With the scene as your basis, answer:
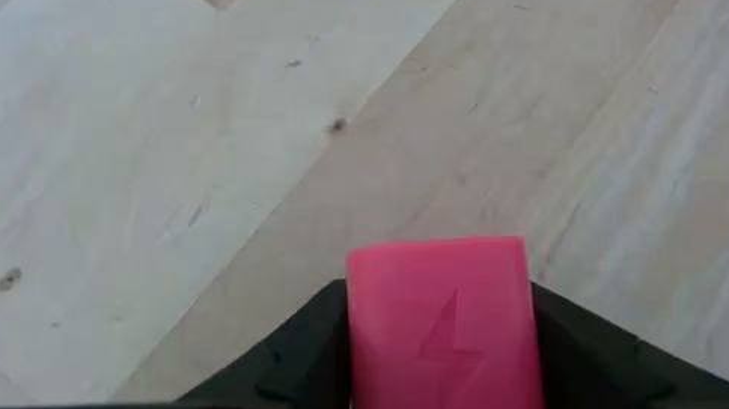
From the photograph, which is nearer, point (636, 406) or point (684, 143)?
point (636, 406)

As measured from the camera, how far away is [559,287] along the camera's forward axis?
109 mm

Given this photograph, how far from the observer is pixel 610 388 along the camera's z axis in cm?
6.5

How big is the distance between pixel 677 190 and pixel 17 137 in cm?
15.9

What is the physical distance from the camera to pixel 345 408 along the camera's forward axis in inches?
3.64

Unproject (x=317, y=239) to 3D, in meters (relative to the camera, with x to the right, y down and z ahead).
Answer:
(-0.011, 0.008, 0.113)

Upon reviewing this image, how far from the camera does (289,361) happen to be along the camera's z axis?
0.069m

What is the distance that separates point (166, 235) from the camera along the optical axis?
0.373 ft

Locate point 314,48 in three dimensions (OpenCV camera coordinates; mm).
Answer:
(-13, -39, 123)

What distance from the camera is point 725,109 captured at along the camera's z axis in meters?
0.118

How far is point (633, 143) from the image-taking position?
0.116m

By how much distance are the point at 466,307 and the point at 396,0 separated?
3.31 inches

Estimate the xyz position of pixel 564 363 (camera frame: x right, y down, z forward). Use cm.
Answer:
(3.3, 2.6, 7.8)

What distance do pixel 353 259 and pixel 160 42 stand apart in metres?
0.081

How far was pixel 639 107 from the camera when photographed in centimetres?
11.8

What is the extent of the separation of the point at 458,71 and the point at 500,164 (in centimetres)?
2.6

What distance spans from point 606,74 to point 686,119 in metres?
0.022

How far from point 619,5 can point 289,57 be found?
0.087m

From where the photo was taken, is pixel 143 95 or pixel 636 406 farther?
pixel 143 95

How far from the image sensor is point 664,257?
110 mm

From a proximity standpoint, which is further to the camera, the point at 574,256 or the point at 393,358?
the point at 574,256
